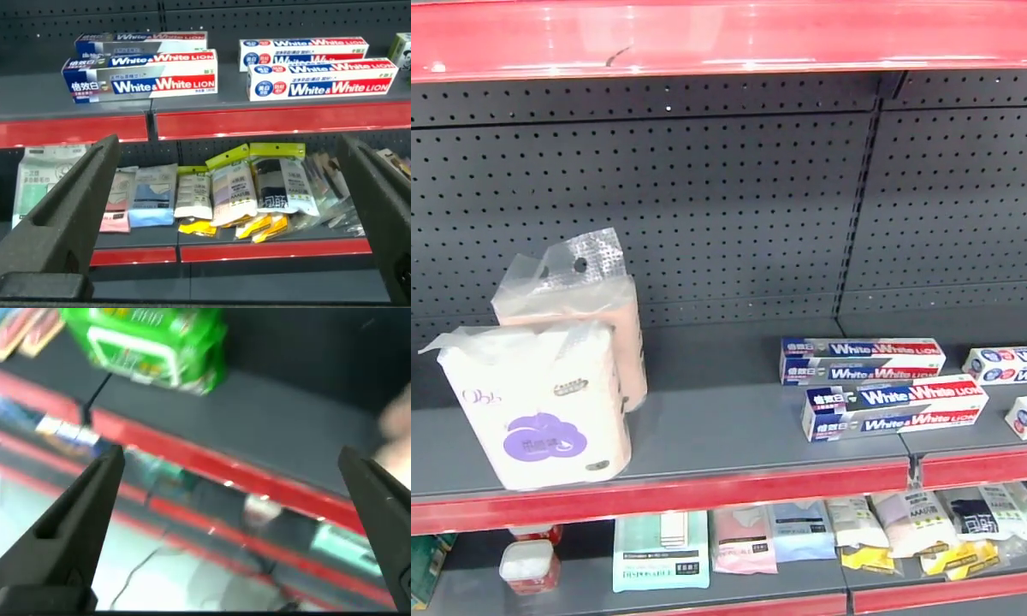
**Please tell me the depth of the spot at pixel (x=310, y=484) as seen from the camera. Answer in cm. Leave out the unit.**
33.9

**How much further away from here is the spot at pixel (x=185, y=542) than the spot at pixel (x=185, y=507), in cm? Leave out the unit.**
29.7

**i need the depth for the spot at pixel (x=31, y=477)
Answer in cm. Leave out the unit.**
109.3

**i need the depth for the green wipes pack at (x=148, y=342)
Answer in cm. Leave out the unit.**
33.1

